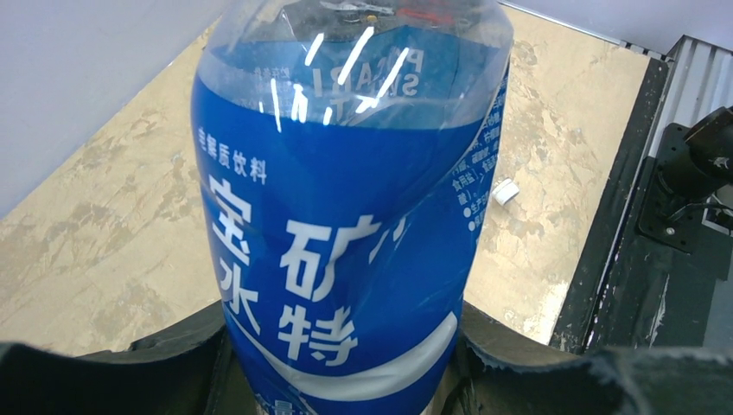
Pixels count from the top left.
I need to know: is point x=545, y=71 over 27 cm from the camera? Yep
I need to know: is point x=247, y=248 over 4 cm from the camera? Yep
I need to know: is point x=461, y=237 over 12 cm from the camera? Nope
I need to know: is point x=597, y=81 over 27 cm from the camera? Yep
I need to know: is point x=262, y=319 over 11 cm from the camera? Nope
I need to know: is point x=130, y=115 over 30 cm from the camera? Yep
